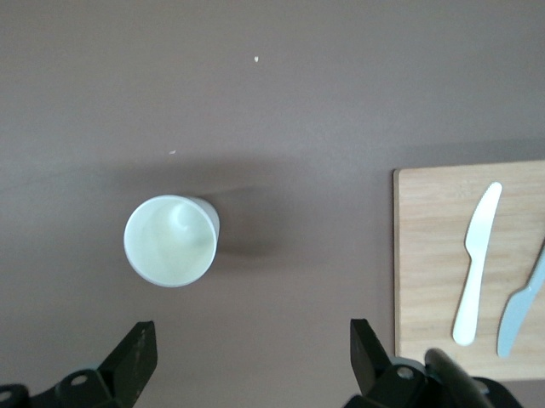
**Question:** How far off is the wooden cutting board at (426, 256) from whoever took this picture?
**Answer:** 34.1 cm

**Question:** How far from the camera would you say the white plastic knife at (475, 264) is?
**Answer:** 34.0 cm

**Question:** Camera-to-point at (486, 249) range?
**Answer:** 33.9 cm

